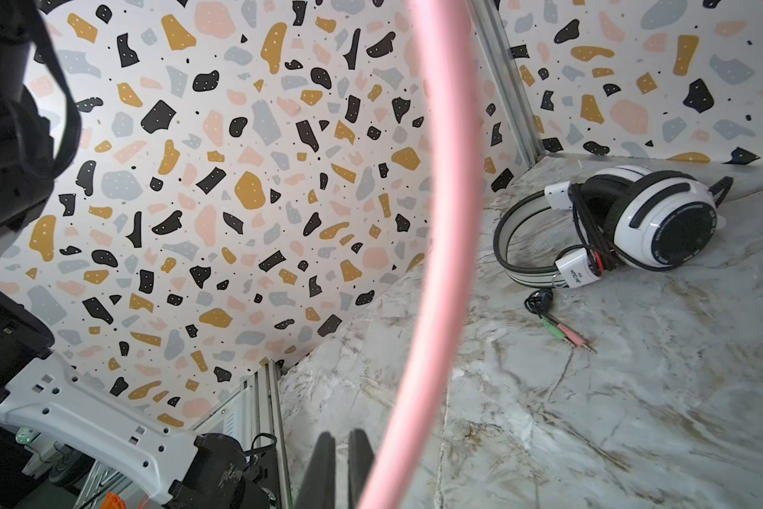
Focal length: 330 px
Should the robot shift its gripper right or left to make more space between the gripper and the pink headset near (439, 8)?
Left.

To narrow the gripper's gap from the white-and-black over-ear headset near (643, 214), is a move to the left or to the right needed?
Right.

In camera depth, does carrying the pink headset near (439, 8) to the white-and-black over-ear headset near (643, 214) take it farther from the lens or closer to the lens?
Farther.

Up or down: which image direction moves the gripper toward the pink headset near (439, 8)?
Up.

